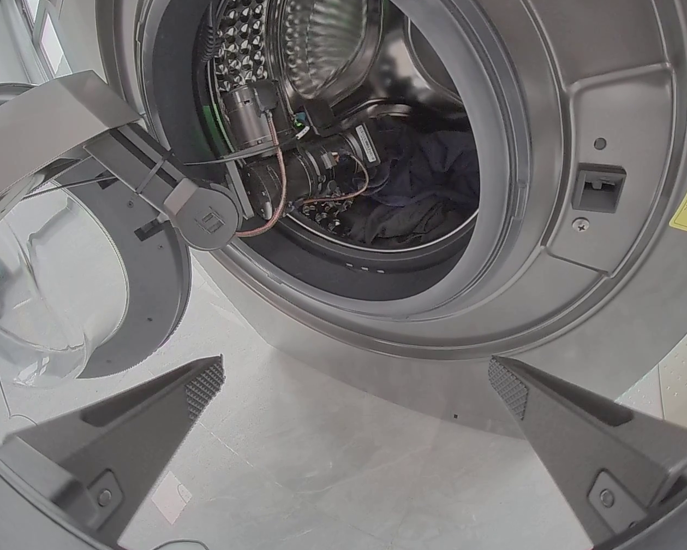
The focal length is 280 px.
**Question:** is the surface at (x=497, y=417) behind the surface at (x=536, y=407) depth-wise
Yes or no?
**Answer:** yes

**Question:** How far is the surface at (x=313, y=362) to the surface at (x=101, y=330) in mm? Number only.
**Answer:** 379

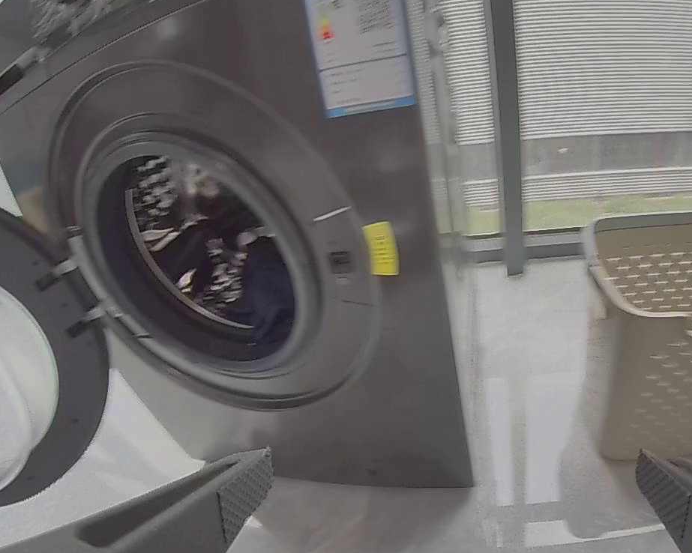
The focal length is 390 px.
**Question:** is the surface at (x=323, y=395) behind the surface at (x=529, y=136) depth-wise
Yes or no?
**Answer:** no

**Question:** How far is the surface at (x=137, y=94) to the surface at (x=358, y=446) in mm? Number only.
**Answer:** 520

